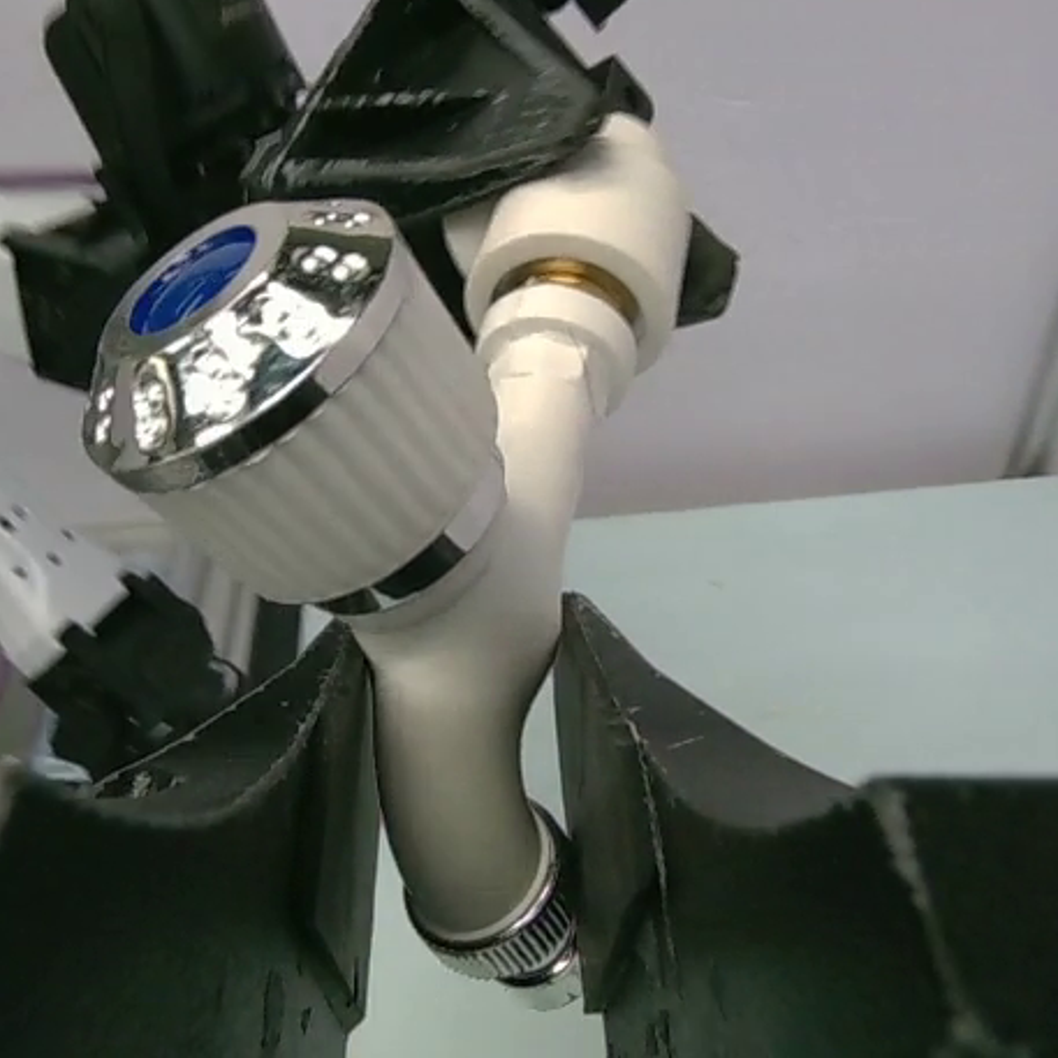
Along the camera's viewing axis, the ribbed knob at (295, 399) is 8.6 centimeters out.
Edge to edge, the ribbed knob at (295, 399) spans 5.0 centimeters.
